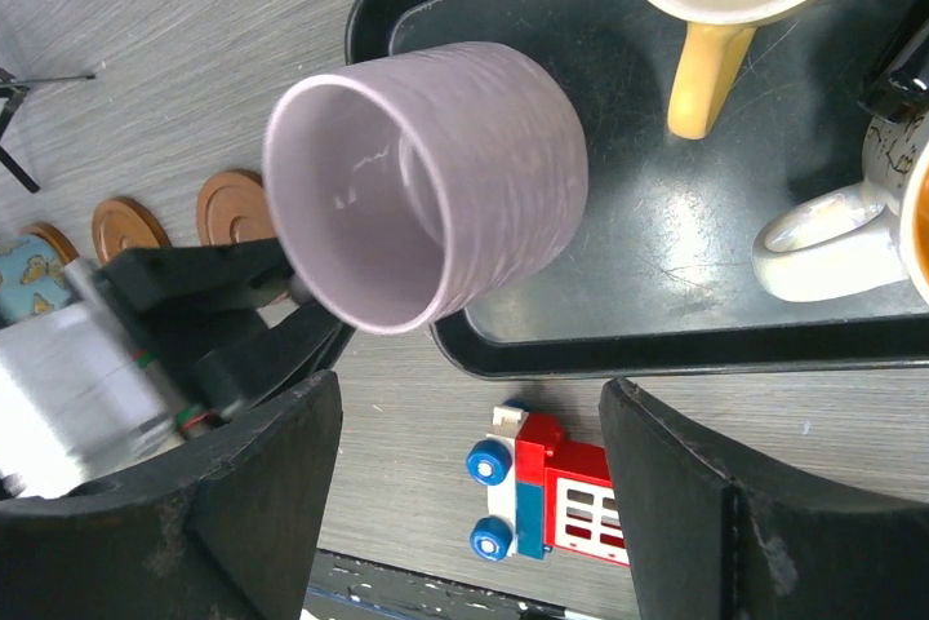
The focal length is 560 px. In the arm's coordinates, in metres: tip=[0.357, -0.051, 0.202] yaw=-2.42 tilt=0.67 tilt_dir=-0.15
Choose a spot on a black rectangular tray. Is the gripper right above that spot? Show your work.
Black rectangular tray: pixel (649, 304)
Spot straight below the gripper: (631, 234)
Offset right in the image: about 0.013 m
Offset up in the image: about -0.040 m
Image right, in the arm's axes = (cos(yaw), sin(yaw)) = (cos(-2.42), sin(-2.42)) = (-0.751, -0.661)
Image up, in the arm's axes = (-sin(yaw), cos(yaw)) = (0.661, -0.751)
Move = offset right * image right + offset up * image up = 0.013 * (-0.751, -0.661) + (-0.040) * (0.661, -0.751) = (-0.036, 0.021) m
Goal = tip + move = (0.357, -0.051) + (-0.036, 0.021) = (0.321, -0.030) m
Distance to move = sqrt((-0.036)^2 + 0.021^2) = 0.042 m
Lined up (within 0.02 m)? 0.042 >= 0.02, so no
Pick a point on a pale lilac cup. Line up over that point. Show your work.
Pale lilac cup: pixel (425, 147)
Spot straight below the gripper: (631, 234)
Offset right in the image: about -0.029 m
Offset up in the image: about 0.058 m
Image right, in the arm's axes = (cos(yaw), sin(yaw)) = (cos(-2.42), sin(-2.42)) = (-0.751, -0.661)
Image up, in the arm's axes = (-sin(yaw), cos(yaw)) = (0.661, -0.751)
Move = offset right * image right + offset up * image up = -0.029 * (-0.751, -0.661) + 0.058 * (0.661, -0.751) = (0.060, -0.024) m
Goal = tip + move = (0.357, -0.051) + (0.060, -0.024) = (0.417, -0.075) m
Distance to move = sqrt(0.060^2 + (-0.024)^2) = 0.065 m
Lined up already (within 0.02 m)? 0.065 >= 0.02, so no
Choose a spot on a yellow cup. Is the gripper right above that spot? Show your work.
Yellow cup: pixel (728, 26)
Spot straight below the gripper: (631, 234)
Offset right in the image: about 0.044 m
Offset up in the image: about 0.092 m
Image right, in the arm's axes = (cos(yaw), sin(yaw)) = (cos(-2.42), sin(-2.42)) = (-0.751, -0.661)
Image up, in the arm's axes = (-sin(yaw), cos(yaw)) = (0.661, -0.751)
Move = offset right * image right + offset up * image up = 0.044 * (-0.751, -0.661) + 0.092 * (0.661, -0.751) = (0.028, -0.098) m
Goal = tip + move = (0.357, -0.051) + (0.028, -0.098) = (0.385, -0.149) m
Distance to move = sqrt(0.028^2 + (-0.098)^2) = 0.102 m
Lined up (within 0.02 m)? 0.102 >= 0.02, so no
